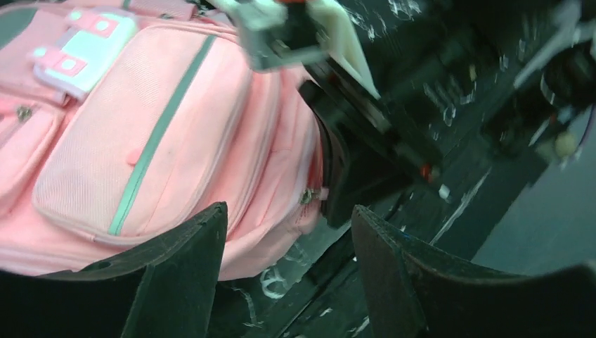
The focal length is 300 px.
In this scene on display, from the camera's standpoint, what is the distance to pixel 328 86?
17.7cm

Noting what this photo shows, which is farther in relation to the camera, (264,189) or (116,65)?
(116,65)

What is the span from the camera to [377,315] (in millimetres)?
104

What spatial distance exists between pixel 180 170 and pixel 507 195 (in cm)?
46.7

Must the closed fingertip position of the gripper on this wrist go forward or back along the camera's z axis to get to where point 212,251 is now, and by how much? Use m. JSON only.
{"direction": "back", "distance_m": 0.024}

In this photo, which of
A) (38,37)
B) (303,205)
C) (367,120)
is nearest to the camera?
(367,120)

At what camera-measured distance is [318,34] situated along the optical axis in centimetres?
13.9

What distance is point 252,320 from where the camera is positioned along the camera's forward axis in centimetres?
35.6

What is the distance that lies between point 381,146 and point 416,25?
68mm

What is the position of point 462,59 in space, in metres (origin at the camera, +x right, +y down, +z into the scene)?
(0.095, -0.063, 0.169)

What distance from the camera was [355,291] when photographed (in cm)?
38.5

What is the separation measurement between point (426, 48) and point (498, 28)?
1.54 inches

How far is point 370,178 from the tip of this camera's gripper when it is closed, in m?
0.09

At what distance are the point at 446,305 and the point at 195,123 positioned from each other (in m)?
0.26

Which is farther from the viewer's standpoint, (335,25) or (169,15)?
(169,15)

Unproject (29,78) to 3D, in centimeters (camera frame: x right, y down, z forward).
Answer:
(-27.2, -9.7, 31.1)

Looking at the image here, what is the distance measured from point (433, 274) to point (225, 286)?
338mm

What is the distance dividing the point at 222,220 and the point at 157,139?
171mm

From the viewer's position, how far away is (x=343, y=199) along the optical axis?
23.0 cm

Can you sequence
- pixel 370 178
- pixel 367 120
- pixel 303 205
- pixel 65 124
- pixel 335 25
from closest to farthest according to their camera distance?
pixel 335 25 < pixel 367 120 < pixel 370 178 < pixel 303 205 < pixel 65 124

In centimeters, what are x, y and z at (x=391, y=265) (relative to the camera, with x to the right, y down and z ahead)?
(2.9, 2.8, 9.0)

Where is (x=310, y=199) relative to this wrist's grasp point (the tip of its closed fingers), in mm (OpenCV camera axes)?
(17, 5, 97)

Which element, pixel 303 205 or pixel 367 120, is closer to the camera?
pixel 367 120

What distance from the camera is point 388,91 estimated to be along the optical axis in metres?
0.17

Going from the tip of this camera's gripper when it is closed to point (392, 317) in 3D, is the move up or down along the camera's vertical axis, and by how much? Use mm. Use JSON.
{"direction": "down", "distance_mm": 26}

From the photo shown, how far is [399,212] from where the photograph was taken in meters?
0.43

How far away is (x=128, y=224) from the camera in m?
0.25
